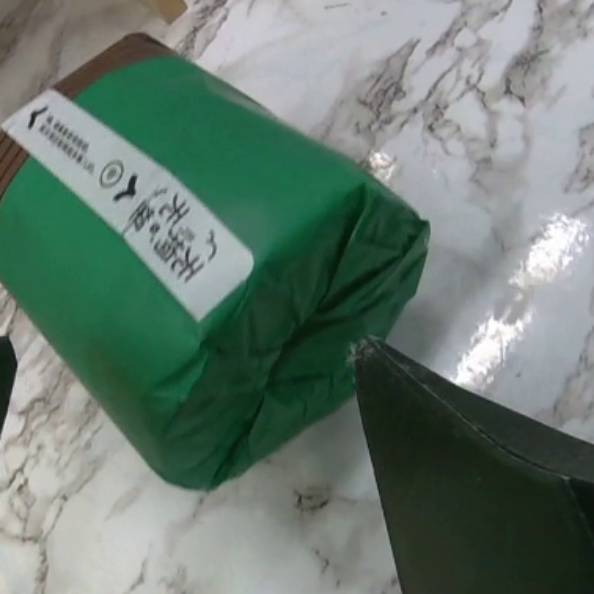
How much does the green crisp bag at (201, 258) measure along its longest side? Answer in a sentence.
The longest visible dimension of the green crisp bag at (201, 258) is 5.6 inches.
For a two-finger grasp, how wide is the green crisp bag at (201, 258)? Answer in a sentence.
For the green crisp bag at (201, 258), the width is 3.7 inches.
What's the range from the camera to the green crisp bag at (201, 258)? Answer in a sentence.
The z-distance from the camera to the green crisp bag at (201, 258) is 5.7 inches.
